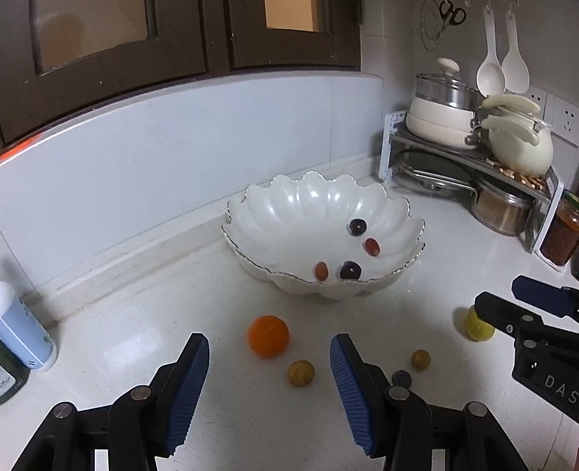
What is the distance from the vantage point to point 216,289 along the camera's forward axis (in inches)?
14.41

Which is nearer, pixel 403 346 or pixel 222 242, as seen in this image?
pixel 403 346

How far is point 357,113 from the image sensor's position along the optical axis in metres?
0.571

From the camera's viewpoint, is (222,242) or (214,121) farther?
(222,242)

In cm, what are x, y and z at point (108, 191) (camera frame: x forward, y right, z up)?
(31.6, -23.8, 6.6)

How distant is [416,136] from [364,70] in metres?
0.221

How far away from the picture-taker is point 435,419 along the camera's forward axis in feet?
0.206

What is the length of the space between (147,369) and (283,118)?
0.428m

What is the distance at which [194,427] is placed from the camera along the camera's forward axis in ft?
0.692

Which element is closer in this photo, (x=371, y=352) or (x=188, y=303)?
(x=371, y=352)

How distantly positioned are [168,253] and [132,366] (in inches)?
7.40

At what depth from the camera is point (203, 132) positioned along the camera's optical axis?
37.6 cm

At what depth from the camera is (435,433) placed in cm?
5.8

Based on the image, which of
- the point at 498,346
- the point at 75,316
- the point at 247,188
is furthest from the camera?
the point at 247,188

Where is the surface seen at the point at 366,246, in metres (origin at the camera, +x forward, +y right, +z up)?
(0.413, 0.116, -0.015)

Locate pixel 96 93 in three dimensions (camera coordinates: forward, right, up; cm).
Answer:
(29.5, -26.6, 21.4)

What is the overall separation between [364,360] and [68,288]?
40.6 cm

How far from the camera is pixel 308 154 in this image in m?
0.529

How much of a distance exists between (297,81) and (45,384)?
0.597 m

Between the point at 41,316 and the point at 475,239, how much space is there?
75.6 centimetres

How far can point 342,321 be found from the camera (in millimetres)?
320

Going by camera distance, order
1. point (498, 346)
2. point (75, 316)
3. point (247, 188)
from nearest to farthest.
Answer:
point (498, 346) → point (75, 316) → point (247, 188)

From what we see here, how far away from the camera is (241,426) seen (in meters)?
0.215
